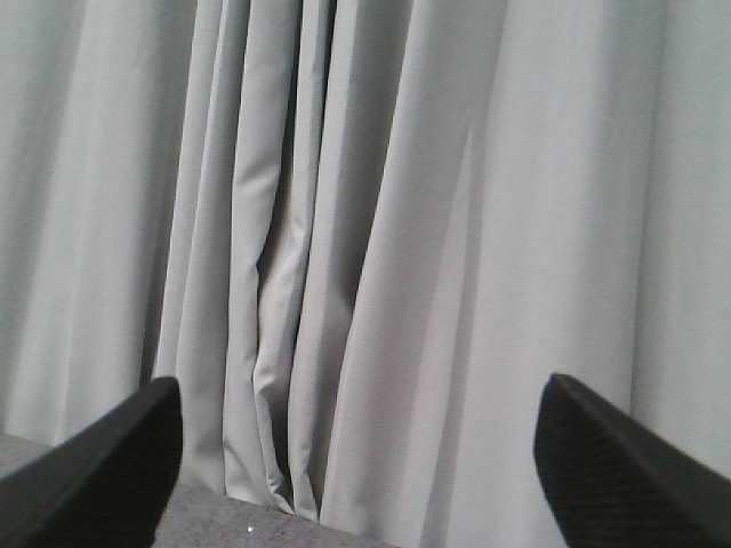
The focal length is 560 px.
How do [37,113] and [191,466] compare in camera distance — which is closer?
[191,466]

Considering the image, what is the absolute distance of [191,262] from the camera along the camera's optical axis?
60.0 centimetres

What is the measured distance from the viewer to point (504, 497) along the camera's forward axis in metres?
0.547

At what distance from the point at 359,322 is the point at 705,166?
13.84 inches

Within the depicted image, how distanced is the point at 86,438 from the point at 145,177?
0.617 meters

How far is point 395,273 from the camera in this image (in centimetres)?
56.3

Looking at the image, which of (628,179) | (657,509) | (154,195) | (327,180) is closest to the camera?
(657,509)

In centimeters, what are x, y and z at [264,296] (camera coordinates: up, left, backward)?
(-3.6, 10.9, -58.0)

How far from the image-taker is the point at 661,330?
0.523 m

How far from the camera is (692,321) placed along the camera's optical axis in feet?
1.674

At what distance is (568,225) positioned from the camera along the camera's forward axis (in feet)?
1.707

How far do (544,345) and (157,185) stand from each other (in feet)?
1.534

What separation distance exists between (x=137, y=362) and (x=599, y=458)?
64.6cm

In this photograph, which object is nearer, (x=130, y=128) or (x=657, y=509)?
(x=657, y=509)

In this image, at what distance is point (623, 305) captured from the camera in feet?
1.685

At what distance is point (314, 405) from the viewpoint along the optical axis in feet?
1.876

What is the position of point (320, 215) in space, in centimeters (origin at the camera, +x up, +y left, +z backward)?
(4.7, 5.0, -56.6)

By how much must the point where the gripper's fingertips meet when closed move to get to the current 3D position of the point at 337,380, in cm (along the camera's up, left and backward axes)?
(-9.2, 3.4, -46.5)

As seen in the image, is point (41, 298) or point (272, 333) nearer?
point (272, 333)

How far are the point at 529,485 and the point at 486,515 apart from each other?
0.061m

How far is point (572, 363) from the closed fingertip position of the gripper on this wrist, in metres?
0.442

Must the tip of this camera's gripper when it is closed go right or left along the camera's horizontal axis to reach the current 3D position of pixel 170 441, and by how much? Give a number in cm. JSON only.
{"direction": "left", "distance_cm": 3.8}

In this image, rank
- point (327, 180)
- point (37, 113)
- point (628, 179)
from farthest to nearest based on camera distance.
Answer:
1. point (37, 113)
2. point (327, 180)
3. point (628, 179)

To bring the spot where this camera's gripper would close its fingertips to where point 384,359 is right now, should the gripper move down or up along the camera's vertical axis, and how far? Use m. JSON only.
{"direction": "down", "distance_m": 0.067}

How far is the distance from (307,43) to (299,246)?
20.8 cm

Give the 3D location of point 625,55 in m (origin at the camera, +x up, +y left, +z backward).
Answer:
(0.187, -0.232, -0.512)

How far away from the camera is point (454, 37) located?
0.562 metres
